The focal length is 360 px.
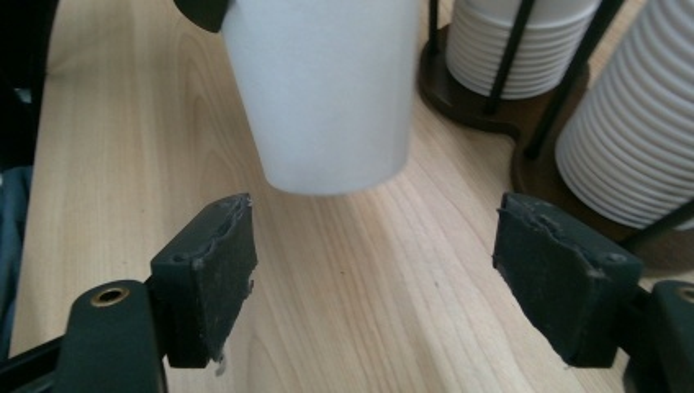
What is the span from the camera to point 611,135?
150 millimetres

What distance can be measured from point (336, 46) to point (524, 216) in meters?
0.063

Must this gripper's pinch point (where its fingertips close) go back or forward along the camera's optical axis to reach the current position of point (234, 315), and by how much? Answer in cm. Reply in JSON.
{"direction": "back", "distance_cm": 3.0}

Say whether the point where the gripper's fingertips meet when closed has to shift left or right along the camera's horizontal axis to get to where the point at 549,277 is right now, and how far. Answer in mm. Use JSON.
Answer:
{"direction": "right", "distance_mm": 35}

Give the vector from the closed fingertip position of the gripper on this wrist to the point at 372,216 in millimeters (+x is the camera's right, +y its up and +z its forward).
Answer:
(6, -5, 90)

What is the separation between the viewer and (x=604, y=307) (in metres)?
0.066

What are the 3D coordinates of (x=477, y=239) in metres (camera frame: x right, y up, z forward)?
(0.069, -0.023, 0.188)

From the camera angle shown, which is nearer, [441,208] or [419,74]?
[441,208]

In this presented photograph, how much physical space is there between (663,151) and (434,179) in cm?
10.3

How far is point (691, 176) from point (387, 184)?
0.132 m

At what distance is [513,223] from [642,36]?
0.325 ft

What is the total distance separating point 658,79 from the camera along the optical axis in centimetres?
12.3

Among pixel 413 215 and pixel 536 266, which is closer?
pixel 536 266

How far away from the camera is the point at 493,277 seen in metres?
0.177

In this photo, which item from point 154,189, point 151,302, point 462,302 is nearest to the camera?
point 151,302

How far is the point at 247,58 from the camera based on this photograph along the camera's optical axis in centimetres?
9.9

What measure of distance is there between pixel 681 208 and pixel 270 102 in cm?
14.8

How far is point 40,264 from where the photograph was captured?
0.213 m

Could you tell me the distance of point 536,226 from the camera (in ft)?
0.267

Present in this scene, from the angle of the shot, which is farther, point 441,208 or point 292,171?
point 441,208

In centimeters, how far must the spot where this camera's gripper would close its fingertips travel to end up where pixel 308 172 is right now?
2.5

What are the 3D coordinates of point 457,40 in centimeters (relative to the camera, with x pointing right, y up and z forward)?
(6.7, 9.4, 21.3)

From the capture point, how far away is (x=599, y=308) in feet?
0.217

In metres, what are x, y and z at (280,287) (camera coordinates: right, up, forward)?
(-0.034, -0.048, 0.187)

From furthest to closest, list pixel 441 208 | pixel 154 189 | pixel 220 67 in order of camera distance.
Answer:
pixel 220 67, pixel 154 189, pixel 441 208

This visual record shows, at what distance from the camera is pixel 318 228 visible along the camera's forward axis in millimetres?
203
